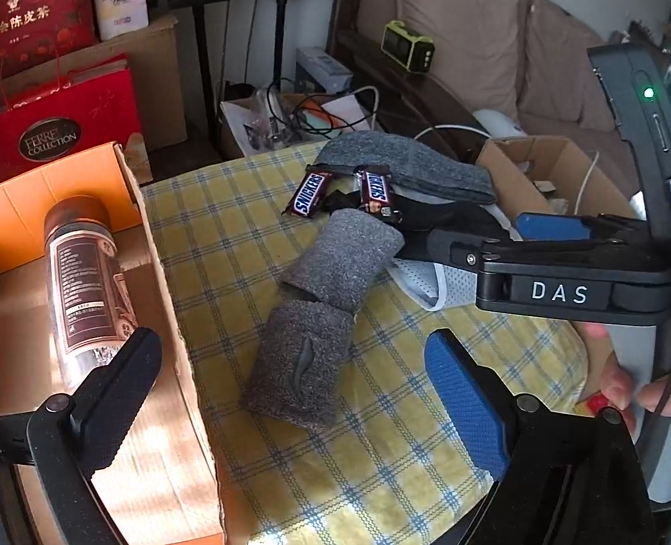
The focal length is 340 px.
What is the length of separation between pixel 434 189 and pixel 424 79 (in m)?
0.444

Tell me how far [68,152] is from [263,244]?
0.415 metres

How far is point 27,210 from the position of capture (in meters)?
0.201

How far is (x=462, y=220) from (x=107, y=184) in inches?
12.73

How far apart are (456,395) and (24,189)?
32.3 cm

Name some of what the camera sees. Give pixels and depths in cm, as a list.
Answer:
- orange cardboard box [36, 189]: 19.5 cm

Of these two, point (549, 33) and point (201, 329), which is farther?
point (549, 33)

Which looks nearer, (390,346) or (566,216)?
(566,216)

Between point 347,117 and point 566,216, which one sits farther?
point 347,117

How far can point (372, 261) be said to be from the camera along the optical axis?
25.9 cm

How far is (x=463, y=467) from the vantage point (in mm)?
216

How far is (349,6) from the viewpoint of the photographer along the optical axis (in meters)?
0.801

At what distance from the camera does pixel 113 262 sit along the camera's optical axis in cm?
20.2

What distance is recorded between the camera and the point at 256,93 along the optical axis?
640 mm

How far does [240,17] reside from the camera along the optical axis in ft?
2.368

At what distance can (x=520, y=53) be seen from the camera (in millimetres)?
935

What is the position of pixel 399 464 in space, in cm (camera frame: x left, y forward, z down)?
(-4.9, 21.5, 13.8)

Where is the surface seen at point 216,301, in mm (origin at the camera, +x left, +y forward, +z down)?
(95, 263, 25)
